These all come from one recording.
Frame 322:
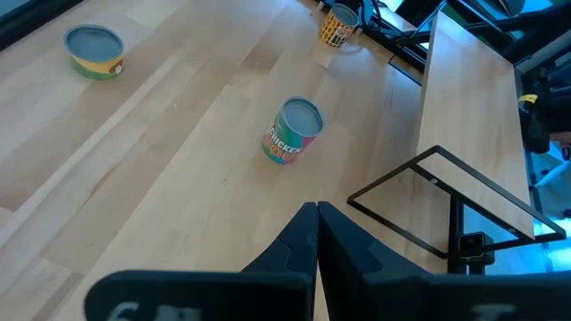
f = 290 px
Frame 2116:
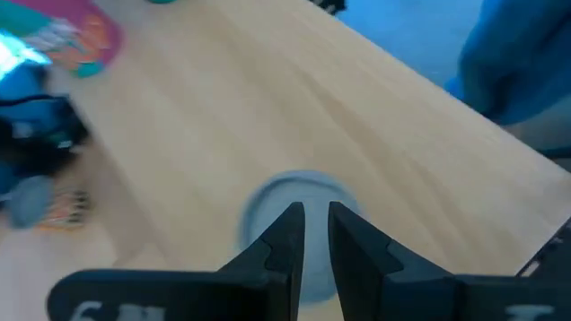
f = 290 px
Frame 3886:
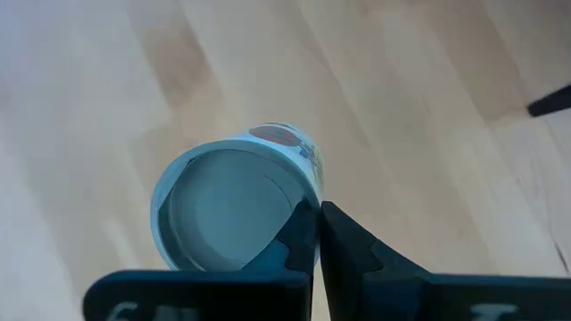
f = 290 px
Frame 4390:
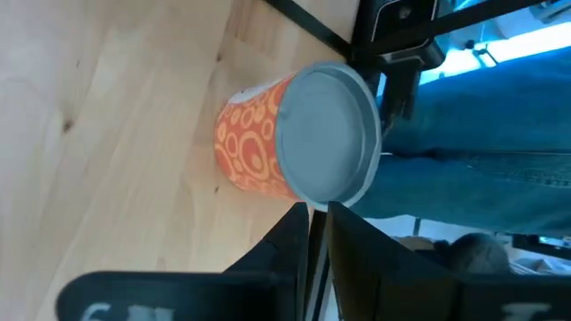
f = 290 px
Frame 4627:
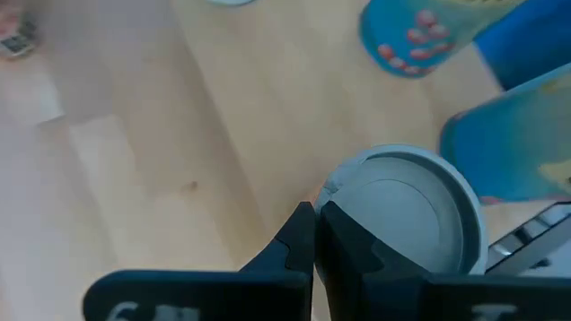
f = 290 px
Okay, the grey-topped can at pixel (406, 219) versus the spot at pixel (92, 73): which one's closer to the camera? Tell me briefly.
Going with the grey-topped can at pixel (406, 219).
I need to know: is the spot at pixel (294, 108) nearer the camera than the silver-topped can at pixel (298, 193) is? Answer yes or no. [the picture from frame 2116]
no
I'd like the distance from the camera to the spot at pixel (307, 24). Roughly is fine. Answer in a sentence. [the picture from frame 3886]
Its depth is about 25 cm.
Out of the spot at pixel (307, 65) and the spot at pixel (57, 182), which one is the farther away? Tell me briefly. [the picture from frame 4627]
the spot at pixel (57, 182)
